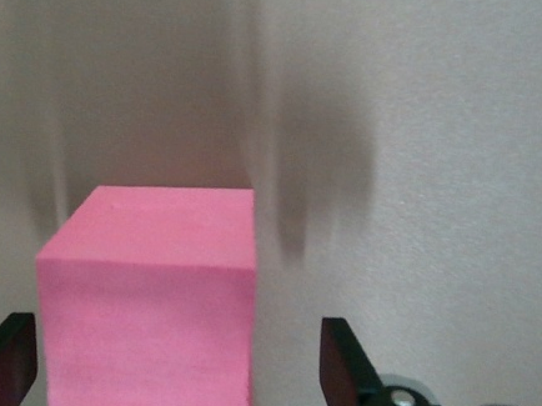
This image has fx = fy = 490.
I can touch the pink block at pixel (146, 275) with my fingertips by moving 0.6 cm left, 3.6 cm up and 3.8 cm back.
